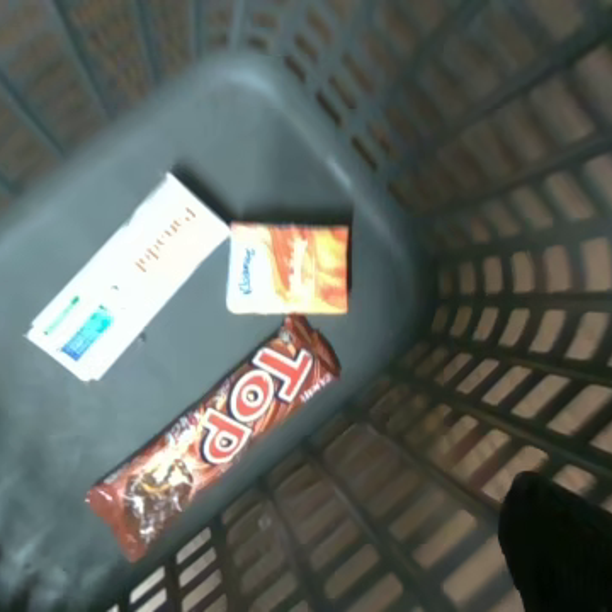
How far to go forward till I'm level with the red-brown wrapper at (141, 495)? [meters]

0.182

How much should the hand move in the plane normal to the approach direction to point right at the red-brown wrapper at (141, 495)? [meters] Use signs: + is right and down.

-0.054, 0.181

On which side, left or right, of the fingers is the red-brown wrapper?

left

